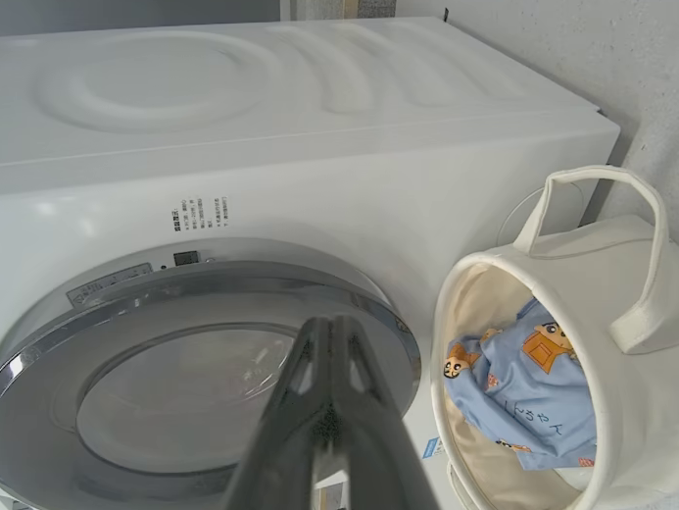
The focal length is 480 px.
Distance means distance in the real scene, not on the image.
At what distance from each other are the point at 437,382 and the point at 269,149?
0.38m

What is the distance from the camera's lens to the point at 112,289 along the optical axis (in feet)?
1.37

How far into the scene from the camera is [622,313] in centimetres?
38.7

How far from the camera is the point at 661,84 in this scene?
20.76 inches

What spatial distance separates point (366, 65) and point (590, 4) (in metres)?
0.28

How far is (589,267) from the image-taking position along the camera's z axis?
0.43 m

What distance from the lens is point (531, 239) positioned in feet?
1.52

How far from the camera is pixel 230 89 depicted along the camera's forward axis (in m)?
0.54

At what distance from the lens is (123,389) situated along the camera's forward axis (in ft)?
1.79

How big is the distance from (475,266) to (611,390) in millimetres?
208

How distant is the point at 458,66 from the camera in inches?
26.21

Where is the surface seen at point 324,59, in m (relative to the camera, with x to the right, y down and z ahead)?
(-0.019, -0.251, 0.649)

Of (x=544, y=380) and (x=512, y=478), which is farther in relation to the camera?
(x=512, y=478)

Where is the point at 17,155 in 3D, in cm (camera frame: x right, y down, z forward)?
(-26.7, -8.2, 40.4)

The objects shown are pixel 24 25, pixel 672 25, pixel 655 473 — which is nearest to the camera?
pixel 655 473

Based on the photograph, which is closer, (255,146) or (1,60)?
(255,146)

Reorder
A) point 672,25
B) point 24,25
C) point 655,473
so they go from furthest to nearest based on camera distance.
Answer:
point 24,25, point 672,25, point 655,473

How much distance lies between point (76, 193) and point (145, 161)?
0.201ft

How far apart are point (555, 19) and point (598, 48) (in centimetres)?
9.4

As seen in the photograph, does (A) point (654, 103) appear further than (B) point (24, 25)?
No

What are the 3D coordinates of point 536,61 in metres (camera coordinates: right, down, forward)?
(0.280, -0.274, 0.714)

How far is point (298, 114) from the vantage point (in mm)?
501

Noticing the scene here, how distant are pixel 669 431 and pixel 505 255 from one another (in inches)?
7.62
